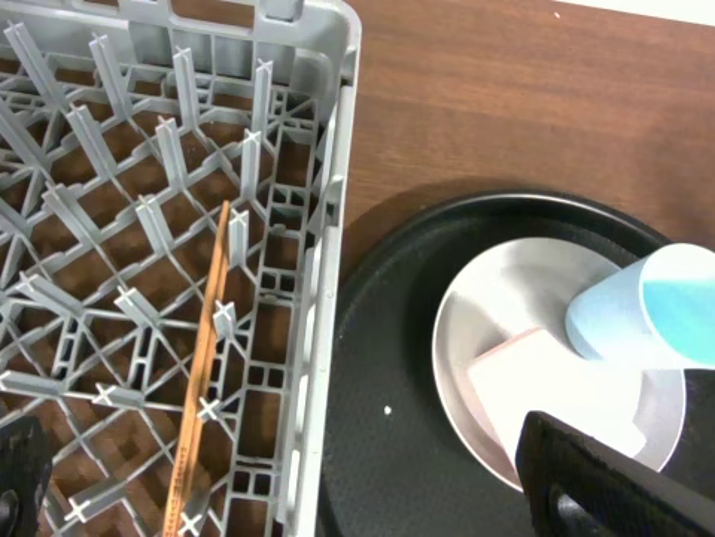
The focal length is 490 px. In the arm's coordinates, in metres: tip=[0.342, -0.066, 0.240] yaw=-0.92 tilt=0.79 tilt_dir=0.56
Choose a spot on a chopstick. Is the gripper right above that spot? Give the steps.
Chopstick: at (201, 366)
Going straight down, the gripper lands at: (252, 436)
Error right in the image ≈ -0.034 m
Error up in the image ≈ 0.042 m
Image right, in the arm's axes = (cos(yaw), sin(yaw)) = (cos(-0.92), sin(-0.92)) = (0.606, -0.796)
Image up, in the arm's axes = (-sin(yaw), cos(yaw)) = (0.796, 0.606)
Move = error right * image right + error up * image up = -0.034 * (0.606, -0.796) + 0.042 * (0.796, 0.606) = (0.013, 0.053) m
New position = tip + move = (0.342, -0.066) + (0.013, 0.053) = (0.355, -0.013) m
Distance to move = sqrt(0.013^2 + 0.053^2) = 0.055 m
Lined up (within 0.02 m)? 0.055 >= 0.02, so no
